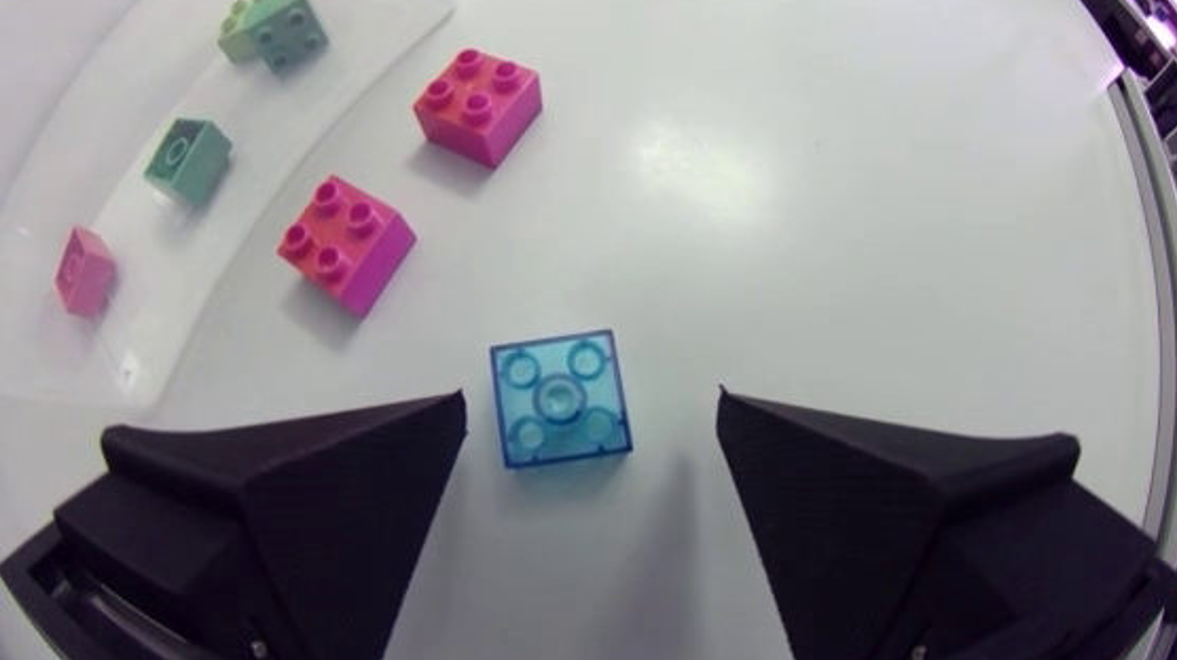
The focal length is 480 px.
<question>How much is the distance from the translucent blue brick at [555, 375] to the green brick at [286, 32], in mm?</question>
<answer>About 189 mm.</answer>
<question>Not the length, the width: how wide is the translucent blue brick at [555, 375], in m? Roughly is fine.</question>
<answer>About 0.03 m.</answer>
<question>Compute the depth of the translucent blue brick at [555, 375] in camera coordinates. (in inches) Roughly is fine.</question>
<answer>About 5 in.</answer>
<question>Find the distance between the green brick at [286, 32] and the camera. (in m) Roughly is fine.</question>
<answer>About 0.16 m.</answer>
